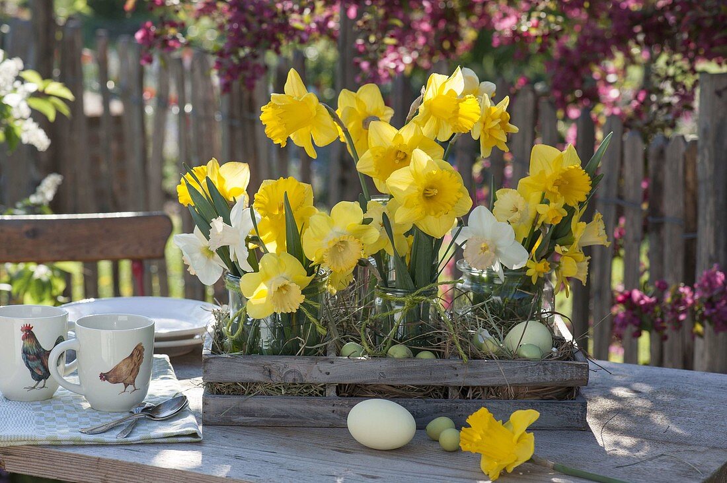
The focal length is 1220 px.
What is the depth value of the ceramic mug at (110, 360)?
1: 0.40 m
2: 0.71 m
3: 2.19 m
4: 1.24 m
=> 4
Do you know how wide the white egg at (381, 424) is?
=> 0.05 m
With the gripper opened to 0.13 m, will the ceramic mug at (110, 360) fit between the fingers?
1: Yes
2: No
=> 1
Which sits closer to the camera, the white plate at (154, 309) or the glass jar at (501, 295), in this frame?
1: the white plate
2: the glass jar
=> 2
